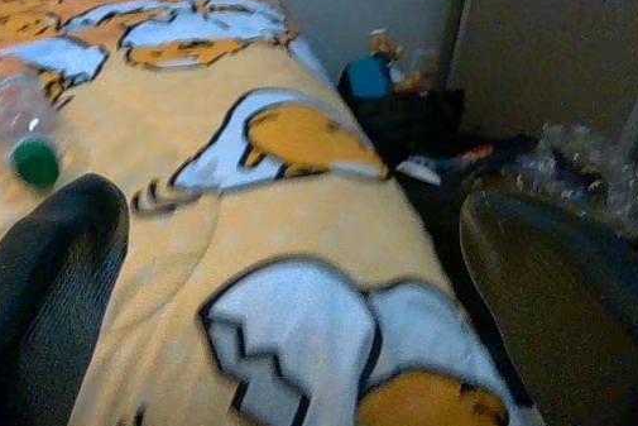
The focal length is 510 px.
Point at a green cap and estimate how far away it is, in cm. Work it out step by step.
Pixel: (36, 162)
Edge pixels: (18, 143), (56, 181)
Span in pixels = √((56 − 18)² + (181 − 143)²) = 54 px
Real span ≈ 3.3 cm
Distance = focal length × real span ÷ span in pixels = 510 × 3.3 ÷ 54 = 31.2 cm
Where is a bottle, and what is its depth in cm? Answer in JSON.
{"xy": [12, 100], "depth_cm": 37.5}
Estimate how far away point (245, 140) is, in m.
0.38
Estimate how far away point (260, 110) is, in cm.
42.4
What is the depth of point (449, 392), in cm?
27.7
